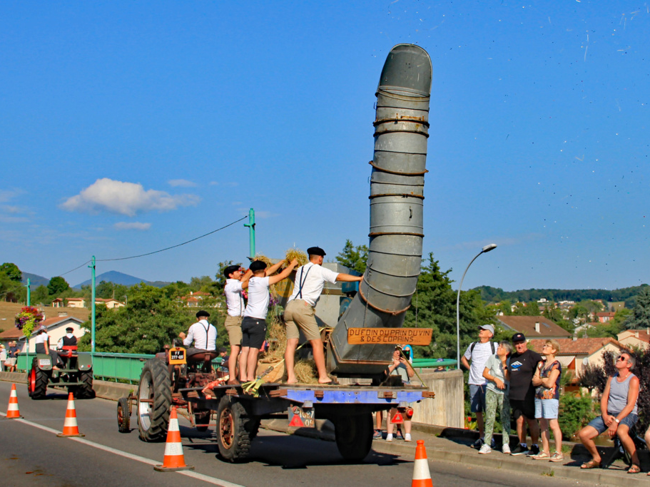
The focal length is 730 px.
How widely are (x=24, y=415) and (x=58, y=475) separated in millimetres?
8929

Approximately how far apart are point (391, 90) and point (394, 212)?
1.57m

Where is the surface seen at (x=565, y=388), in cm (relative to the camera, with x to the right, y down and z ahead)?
(2132, 1290, 6402)

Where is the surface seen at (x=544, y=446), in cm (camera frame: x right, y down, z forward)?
(293, 271, 963)

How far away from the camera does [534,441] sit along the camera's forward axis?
10.1 meters

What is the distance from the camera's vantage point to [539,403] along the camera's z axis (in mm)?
9593

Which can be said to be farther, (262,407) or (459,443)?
(459,443)

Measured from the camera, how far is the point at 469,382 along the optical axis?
1125cm

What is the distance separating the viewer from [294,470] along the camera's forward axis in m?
9.13

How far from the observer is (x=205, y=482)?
8.21 m

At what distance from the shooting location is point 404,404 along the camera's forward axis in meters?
8.93

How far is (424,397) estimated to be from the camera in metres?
9.00

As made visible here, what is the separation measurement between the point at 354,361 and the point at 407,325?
49.9 meters

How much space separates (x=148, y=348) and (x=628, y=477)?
5958 centimetres

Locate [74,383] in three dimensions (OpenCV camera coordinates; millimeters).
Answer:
(-7341, 4122, 21465)

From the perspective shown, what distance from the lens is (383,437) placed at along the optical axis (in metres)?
12.3

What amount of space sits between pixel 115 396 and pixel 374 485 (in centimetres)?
1592

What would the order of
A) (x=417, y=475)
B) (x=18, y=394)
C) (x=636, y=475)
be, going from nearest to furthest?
(x=417, y=475) < (x=636, y=475) < (x=18, y=394)

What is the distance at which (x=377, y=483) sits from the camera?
816 cm

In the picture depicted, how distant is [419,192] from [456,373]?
12557mm

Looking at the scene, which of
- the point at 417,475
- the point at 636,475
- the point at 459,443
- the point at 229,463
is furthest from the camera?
the point at 459,443

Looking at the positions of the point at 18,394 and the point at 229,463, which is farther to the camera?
the point at 18,394

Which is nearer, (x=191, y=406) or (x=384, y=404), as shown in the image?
(x=384, y=404)
